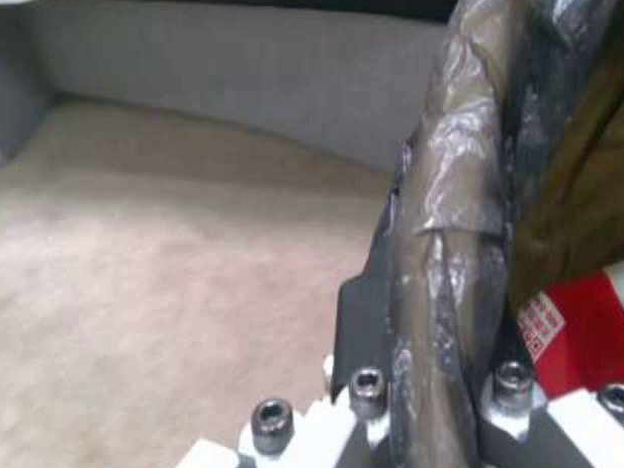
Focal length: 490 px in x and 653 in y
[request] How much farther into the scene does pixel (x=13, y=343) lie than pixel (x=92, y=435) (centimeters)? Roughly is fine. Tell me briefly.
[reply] Roughly 8 centimetres farther from the camera.
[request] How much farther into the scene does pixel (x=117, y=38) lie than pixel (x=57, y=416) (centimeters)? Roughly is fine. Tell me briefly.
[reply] Roughly 24 centimetres farther from the camera.
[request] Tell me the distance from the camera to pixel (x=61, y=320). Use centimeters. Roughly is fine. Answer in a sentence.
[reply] I'd estimate 60 centimetres.
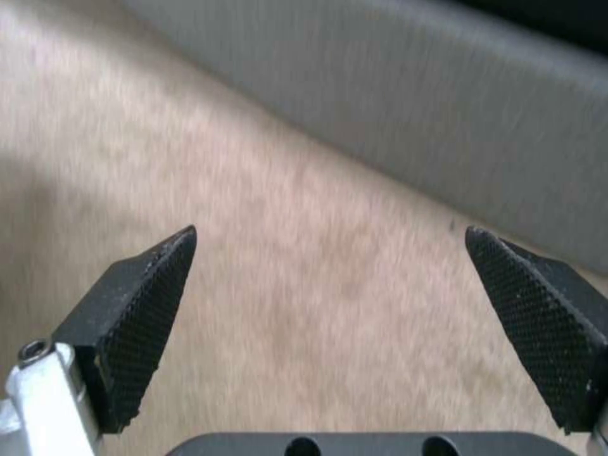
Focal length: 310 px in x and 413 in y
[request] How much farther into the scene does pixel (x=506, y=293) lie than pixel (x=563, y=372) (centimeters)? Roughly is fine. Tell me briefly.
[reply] Roughly 2 centimetres farther from the camera.
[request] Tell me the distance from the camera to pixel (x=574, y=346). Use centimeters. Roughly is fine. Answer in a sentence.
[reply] I'd estimate 7 centimetres.
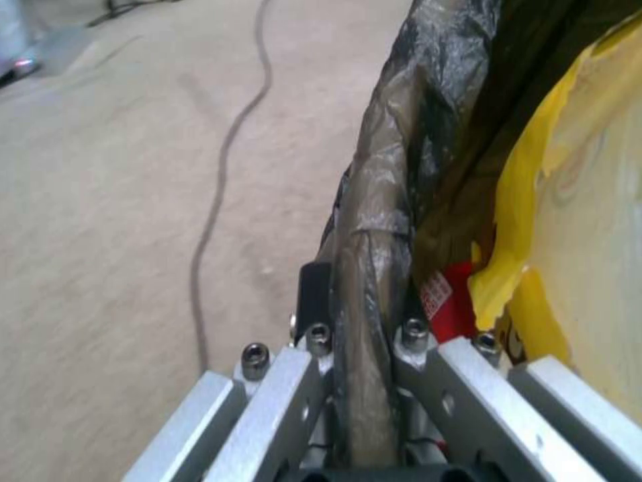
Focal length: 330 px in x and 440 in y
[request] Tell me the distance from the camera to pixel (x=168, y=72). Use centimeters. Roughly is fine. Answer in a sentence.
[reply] I'd estimate 105 centimetres.
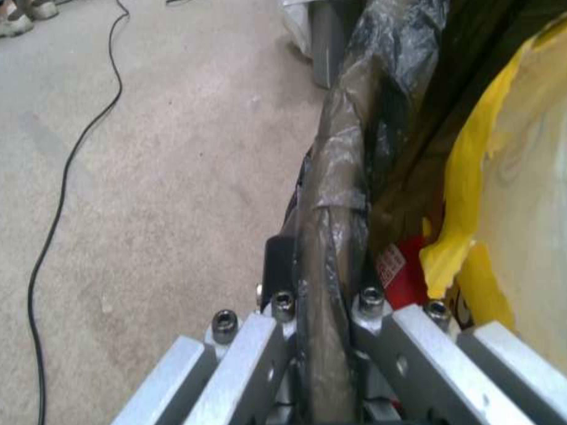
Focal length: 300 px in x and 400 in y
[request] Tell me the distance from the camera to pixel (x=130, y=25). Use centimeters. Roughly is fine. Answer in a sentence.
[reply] I'd estimate 127 centimetres.
